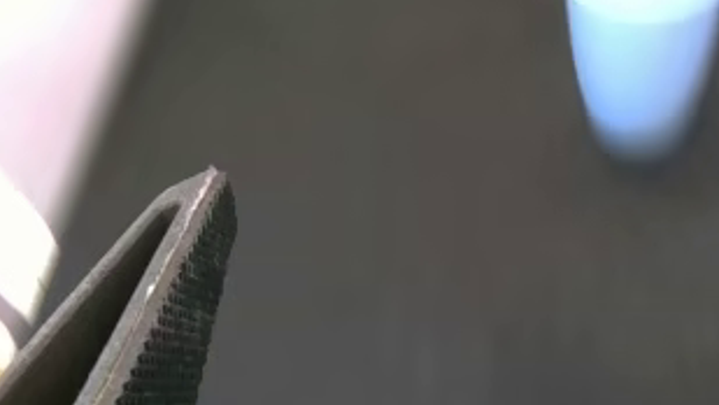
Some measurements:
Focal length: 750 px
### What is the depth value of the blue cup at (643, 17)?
Approximately 32.1 centimeters.

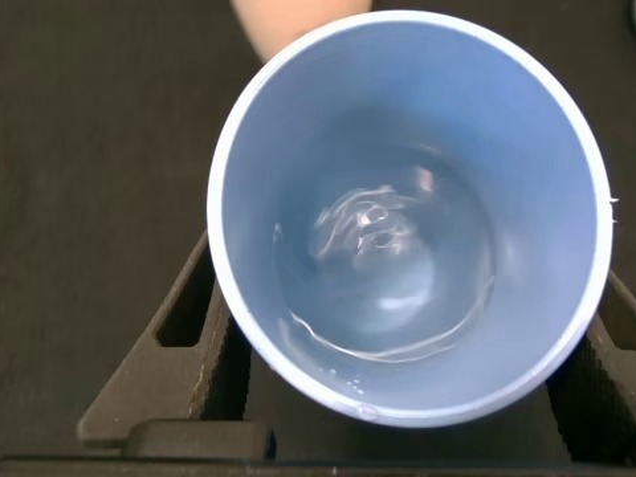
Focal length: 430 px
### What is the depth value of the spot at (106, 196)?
Approximately 23.9 centimeters.

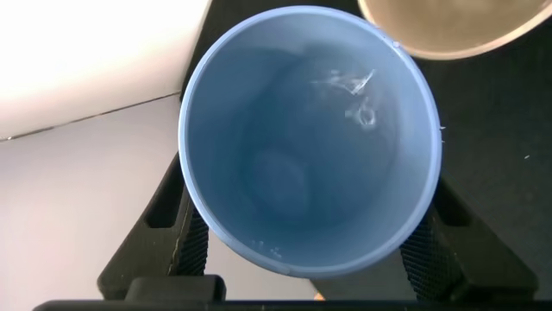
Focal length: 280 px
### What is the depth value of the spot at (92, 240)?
Approximately 34.7 centimeters.

